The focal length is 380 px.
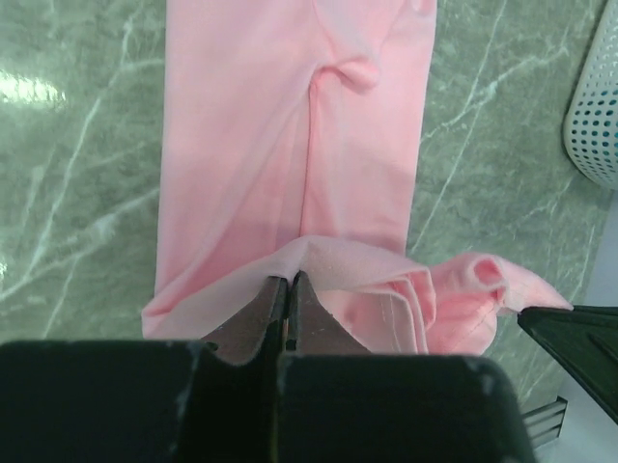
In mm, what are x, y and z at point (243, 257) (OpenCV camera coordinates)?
(-45, 16, 269)

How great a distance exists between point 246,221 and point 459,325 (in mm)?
151

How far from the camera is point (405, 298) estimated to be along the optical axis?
0.561ft

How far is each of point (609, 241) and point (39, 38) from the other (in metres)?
0.77

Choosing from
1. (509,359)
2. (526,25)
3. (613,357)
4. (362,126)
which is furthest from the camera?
(509,359)

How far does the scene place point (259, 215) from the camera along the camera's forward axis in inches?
10.58

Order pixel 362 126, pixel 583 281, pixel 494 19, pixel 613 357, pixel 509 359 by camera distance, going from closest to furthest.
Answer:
pixel 613 357 < pixel 362 126 < pixel 494 19 < pixel 509 359 < pixel 583 281

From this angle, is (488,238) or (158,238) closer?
(158,238)

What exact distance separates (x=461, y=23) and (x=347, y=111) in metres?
0.16

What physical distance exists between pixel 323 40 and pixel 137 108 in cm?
13.1

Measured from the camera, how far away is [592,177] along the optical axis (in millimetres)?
507

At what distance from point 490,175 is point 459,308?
0.26 meters

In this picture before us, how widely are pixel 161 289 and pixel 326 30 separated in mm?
208

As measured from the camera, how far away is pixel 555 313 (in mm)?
213

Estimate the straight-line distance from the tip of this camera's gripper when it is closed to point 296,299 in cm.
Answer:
4.0

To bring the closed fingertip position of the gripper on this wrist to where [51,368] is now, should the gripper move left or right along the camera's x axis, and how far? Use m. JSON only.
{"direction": "left", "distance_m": 0.016}

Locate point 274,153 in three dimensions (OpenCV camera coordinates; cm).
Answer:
(-2.3, -5.6, 26.4)

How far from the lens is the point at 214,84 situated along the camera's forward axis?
237 millimetres

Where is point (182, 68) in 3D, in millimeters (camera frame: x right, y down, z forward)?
(-76, -101, 228)

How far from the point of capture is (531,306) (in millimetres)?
220

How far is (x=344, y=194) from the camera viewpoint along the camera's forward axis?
30.5cm

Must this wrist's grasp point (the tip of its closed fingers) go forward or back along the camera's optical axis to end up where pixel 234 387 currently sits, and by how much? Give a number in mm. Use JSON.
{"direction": "back", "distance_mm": 102}

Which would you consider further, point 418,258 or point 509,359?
point 509,359

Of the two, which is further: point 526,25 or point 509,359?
point 509,359

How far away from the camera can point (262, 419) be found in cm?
6.1

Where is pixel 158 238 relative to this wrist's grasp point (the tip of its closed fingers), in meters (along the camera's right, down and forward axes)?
(-0.090, -0.015, 0.095)

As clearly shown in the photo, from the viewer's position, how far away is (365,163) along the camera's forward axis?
31.4 cm
